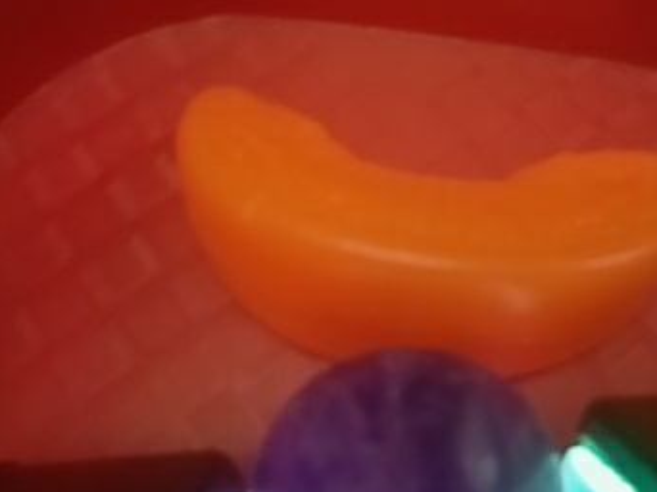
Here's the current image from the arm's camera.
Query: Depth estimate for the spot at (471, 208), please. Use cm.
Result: 6.4 cm.
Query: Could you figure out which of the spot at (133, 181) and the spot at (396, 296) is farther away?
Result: The spot at (133, 181).
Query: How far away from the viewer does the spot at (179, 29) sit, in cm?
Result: 9.3 cm.
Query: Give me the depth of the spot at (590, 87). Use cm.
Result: 8.5 cm.
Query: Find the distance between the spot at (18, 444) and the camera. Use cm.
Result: 7.4 cm.
